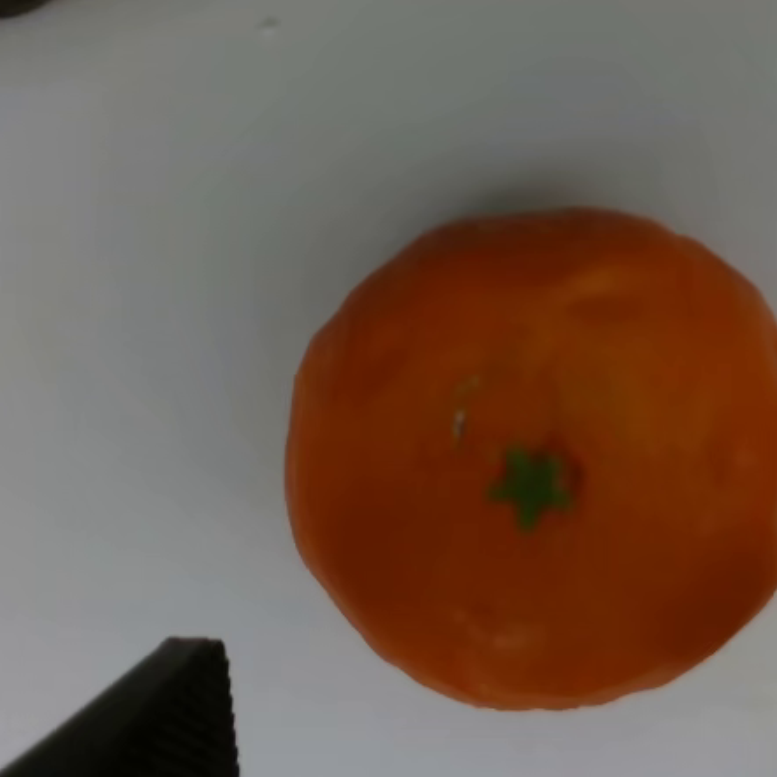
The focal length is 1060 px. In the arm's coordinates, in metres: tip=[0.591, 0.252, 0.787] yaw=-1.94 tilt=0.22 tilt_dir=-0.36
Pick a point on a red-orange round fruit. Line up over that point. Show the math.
Red-orange round fruit: pixel (551, 436)
Spot straight below the gripper: (540, 605)
Offset right in the image: about 0.001 m
Offset up in the image: about 0.023 m
Image right, in the arm's axes = (cos(yaw), sin(yaw)) = (cos(-1.94), sin(-1.94)) = (-0.361, -0.933)
Image up, in the arm's axes = (-sin(yaw), cos(yaw)) = (0.933, -0.361)
Move = offset right * image right + offset up * image up = 0.001 * (-0.361, -0.933) + 0.023 * (0.933, -0.361) = (0.021, -0.009) m
Goal = tip + move = (0.591, 0.252) + (0.021, -0.009) = (0.612, 0.243) m
Length of the move = sqrt(0.021^2 + (-0.009)^2) = 0.023 m
Lined up before moving (within 0.02 m)? 0.023 >= 0.02, so no
